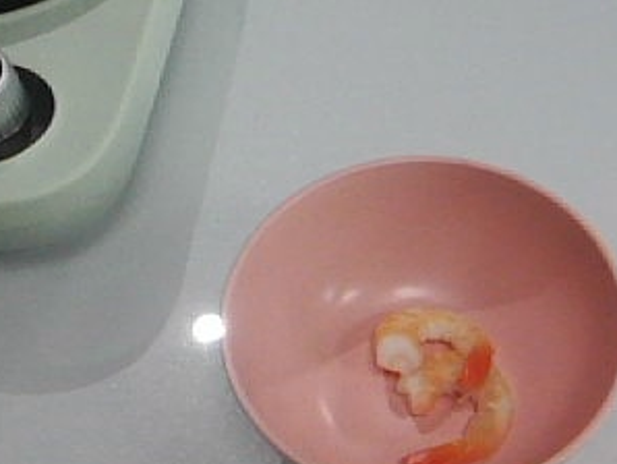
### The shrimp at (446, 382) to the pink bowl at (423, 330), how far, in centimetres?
I get 2.2 cm.

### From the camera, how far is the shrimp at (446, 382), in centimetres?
The shrimp at (446, 382) sits about 36.0 cm away.

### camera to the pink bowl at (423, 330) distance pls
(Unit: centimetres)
About 37.1 cm from the camera.

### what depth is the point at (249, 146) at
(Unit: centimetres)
Around 46.1 cm.

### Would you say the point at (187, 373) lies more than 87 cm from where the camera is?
no

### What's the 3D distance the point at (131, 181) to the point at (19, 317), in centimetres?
About 7.7 cm, straight-line.

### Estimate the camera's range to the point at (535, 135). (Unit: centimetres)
About 45.4 cm.

